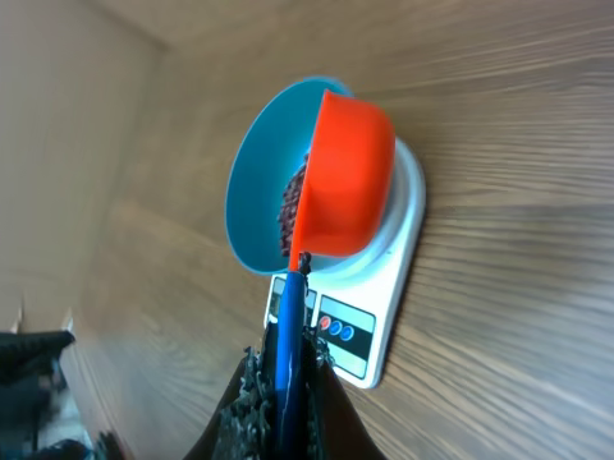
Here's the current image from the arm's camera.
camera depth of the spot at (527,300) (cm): 28.0
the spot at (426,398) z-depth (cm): 31.4
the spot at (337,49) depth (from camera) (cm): 50.1
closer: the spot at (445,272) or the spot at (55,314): spot at (445,272)
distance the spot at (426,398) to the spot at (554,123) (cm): 22.1
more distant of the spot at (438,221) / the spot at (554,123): spot at (438,221)
